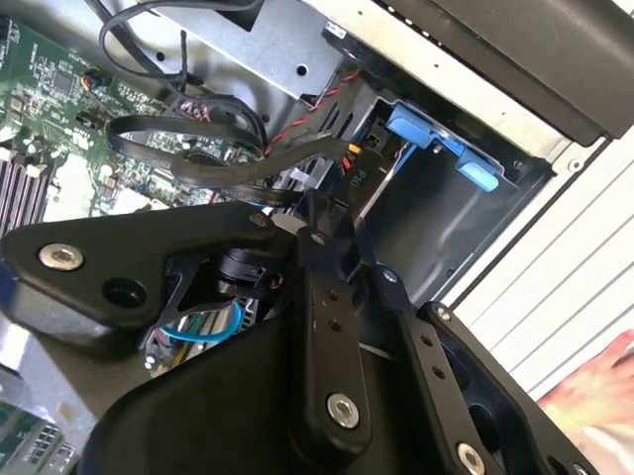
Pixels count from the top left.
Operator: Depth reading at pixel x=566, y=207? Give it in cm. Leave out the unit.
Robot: 31.6
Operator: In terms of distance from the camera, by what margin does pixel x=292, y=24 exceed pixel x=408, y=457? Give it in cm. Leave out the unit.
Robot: 10.9
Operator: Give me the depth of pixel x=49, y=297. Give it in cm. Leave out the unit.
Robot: 6.3
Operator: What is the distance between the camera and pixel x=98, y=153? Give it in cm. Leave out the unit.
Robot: 29.1
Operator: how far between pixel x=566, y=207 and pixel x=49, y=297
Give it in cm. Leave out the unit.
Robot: 35.5
